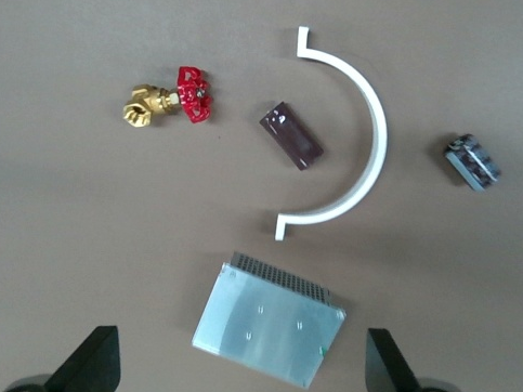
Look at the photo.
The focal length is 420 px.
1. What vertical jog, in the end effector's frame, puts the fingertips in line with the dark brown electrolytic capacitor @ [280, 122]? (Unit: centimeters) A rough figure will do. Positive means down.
-11
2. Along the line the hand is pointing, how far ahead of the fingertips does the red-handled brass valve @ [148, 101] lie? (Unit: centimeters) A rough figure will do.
23
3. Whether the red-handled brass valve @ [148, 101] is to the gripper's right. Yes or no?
No
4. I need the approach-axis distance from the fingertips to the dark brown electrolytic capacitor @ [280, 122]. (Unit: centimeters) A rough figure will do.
23
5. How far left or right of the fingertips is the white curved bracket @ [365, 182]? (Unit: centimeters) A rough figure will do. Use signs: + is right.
10
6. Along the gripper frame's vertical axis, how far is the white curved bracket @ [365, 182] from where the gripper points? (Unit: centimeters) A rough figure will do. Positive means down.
-5
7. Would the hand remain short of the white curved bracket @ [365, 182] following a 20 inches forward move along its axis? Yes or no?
No
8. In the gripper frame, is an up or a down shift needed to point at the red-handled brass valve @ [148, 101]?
up
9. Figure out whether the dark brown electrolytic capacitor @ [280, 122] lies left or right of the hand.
right
